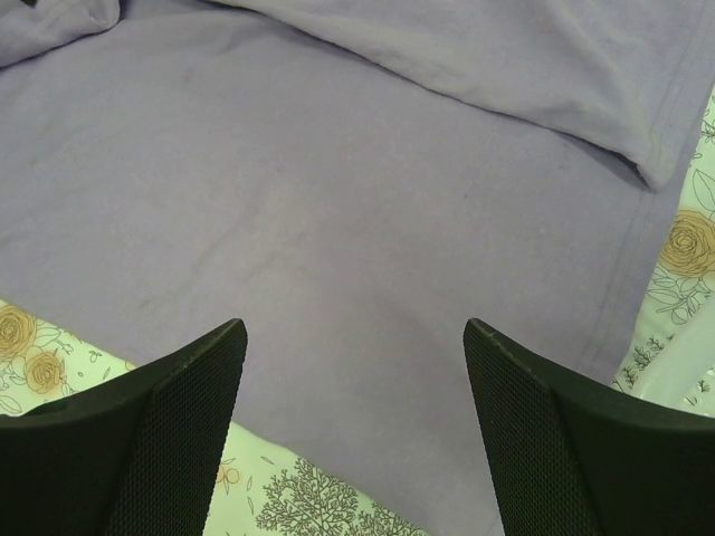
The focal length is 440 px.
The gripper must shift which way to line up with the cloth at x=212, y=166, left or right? left
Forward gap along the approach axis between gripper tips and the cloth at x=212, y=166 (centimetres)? 16.5
